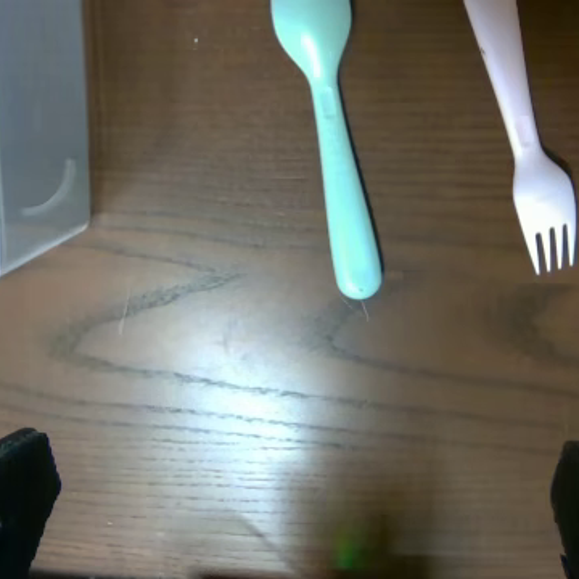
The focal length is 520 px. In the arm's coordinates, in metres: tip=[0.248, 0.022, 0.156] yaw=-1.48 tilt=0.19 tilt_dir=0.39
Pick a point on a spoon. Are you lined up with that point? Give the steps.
Spoon: pixel (359, 266)
Going straight down, the gripper lands at: (318, 275)
Error right in the picture ≈ 0.020 m
Error up in the picture ≈ 0.006 m
Picture right, in the arm's axes = (cos(yaw), sin(yaw)) = (cos(-1.48), sin(-1.48)) = (0.091, -0.996)
Picture up, in the arm's axes = (-sin(yaw), cos(yaw)) = (0.996, 0.091)
Move = error right × picture right + error up × picture up = 0.020 × (0.091, -0.996) + 0.006 × (0.996, 0.091) = (0.008, -0.019) m
Goal = tip + move = (0.248, 0.022) + (0.008, -0.019) = (0.256, 0.003) m
Distance to move = √(0.008² + (-0.019)²) = 0.021 m
Lined up (within 0.02 m)? 0.021 ≥ 0.02, so no
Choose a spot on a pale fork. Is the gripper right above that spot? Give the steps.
Pale fork: pixel (546, 195)
Going straight down, the gripper lands at: (318, 275)
Error right in the picture ≈ 0.101 m
Error up in the picture ≈ 0.041 m
Picture right, in the arm's axes = (cos(yaw), sin(yaw)) = (cos(-1.48), sin(-1.48)) = (0.091, -0.996)
Picture up, in the arm's axes = (-sin(yaw), cos(yaw)) = (0.996, 0.091)
Move = error right × picture right + error up × picture up = 0.101 × (0.091, -0.996) + 0.041 × (0.996, 0.091) = (0.050, -0.097) m
Goal = tip + move = (0.248, 0.022) + (0.050, -0.097) = (0.298, -0.075) m
Distance to move = √(0.050² + (-0.097)²) = 0.109 m
Lined up (within 0.02 m)? 0.109 ≥ 0.02, so no
